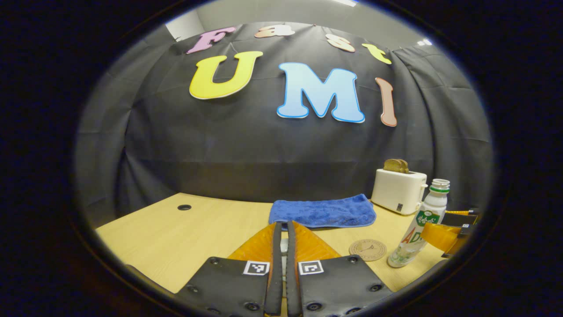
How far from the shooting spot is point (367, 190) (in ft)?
1.963

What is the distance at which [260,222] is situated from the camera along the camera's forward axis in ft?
1.429

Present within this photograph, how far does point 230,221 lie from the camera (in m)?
0.419

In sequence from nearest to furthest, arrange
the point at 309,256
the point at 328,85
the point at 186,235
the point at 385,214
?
the point at 309,256 → the point at 186,235 → the point at 385,214 → the point at 328,85

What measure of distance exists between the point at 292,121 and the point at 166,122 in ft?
2.103

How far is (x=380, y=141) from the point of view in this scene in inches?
22.39

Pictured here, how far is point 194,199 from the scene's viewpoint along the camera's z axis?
562 millimetres

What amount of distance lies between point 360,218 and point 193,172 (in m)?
0.707

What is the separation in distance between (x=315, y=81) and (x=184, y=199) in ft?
2.901

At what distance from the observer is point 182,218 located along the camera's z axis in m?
0.366

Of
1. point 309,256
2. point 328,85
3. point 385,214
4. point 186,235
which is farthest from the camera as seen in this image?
point 328,85

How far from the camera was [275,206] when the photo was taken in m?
0.524

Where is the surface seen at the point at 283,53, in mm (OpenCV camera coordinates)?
(-7, -636, 534)

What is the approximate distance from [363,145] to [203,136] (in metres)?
0.712

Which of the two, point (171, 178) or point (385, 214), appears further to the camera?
point (171, 178)

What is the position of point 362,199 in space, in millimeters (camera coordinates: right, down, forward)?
(293, 159, 464)

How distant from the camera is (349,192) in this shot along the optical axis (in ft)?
1.983

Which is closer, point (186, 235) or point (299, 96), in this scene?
point (186, 235)

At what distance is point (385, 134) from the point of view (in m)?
0.567

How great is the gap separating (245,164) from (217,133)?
201mm

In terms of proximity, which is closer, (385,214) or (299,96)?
(385,214)

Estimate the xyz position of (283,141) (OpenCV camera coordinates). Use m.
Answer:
(-0.007, -0.093, 0.584)

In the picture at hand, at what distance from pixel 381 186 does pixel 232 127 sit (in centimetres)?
68.3
